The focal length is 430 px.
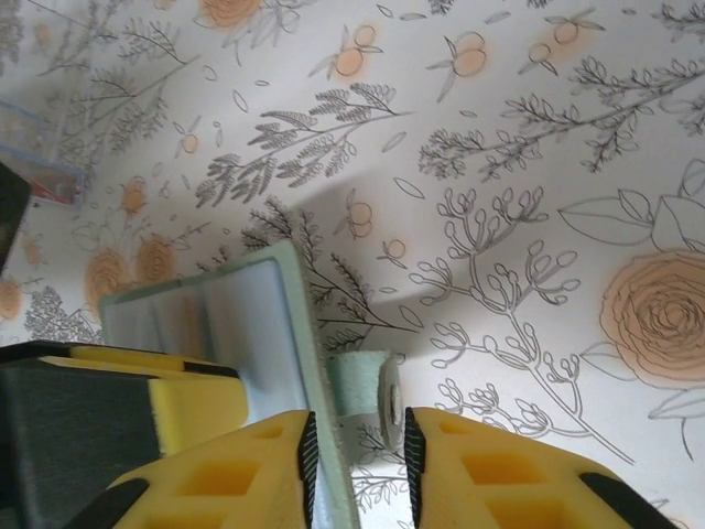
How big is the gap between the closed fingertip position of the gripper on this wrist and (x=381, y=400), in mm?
54

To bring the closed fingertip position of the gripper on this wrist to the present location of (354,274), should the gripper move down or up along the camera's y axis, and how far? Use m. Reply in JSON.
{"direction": "up", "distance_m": 0.031}

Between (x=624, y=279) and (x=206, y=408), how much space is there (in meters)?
0.134

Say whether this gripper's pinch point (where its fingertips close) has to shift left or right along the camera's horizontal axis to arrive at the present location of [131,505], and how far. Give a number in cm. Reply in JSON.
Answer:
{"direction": "left", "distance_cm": 3.1}

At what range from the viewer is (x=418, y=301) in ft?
0.521

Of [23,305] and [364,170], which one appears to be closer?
[364,170]

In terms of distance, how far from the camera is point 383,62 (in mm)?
163

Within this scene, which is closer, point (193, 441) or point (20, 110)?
point (193, 441)

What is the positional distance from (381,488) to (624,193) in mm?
136

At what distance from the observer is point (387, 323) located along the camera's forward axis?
165mm

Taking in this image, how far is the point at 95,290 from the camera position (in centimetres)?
24.4

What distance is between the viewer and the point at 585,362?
13.5 cm

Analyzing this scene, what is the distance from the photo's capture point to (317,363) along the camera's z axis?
0.148 meters

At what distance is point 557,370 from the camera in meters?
0.138

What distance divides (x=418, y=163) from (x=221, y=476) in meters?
0.122

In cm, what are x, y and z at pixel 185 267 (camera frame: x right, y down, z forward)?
(-8.4, 0.1, 21.1)

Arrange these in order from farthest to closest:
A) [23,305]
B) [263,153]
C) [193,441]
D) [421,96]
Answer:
[23,305] → [263,153] → [421,96] → [193,441]

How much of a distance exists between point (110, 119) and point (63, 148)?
0.046 meters

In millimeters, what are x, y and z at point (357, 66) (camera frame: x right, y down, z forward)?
(1, -77, 167)

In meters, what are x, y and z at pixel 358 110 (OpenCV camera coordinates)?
(0.001, -0.060, 0.168)

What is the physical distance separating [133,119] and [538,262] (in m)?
0.211

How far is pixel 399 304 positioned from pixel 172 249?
4.84 inches

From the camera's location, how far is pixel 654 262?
126mm

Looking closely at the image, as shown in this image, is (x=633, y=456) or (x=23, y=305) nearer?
(x=633, y=456)

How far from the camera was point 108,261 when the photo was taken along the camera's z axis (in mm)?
238

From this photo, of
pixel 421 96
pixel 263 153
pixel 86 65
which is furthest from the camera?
pixel 86 65

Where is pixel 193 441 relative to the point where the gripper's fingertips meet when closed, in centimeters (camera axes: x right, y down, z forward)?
(-4.9, 1.7, 3.3)
